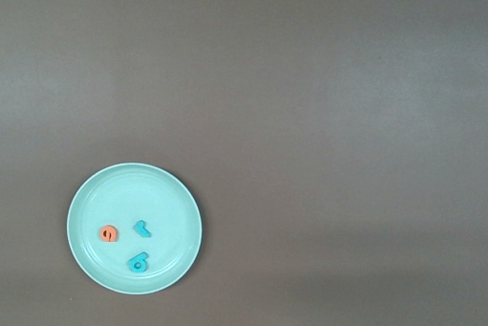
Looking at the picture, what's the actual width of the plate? roughly 0.199 m
